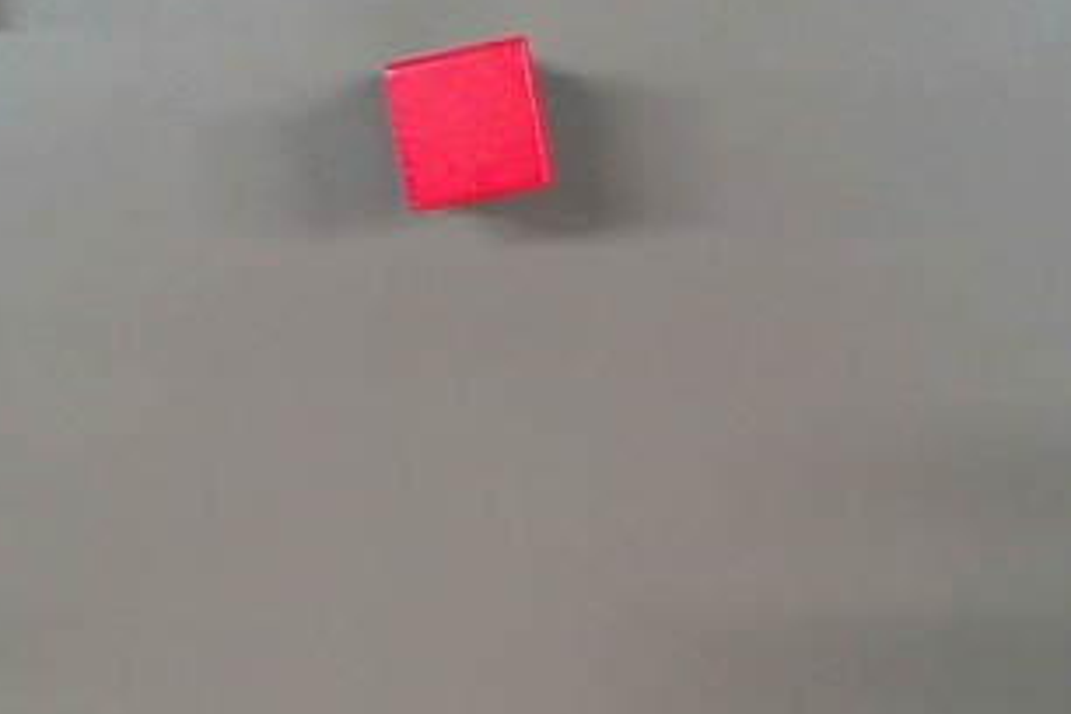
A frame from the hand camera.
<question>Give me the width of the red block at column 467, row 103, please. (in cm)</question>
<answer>about 5.0 centimetres</answer>
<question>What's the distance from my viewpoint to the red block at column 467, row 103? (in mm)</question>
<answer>about 458 millimetres</answer>
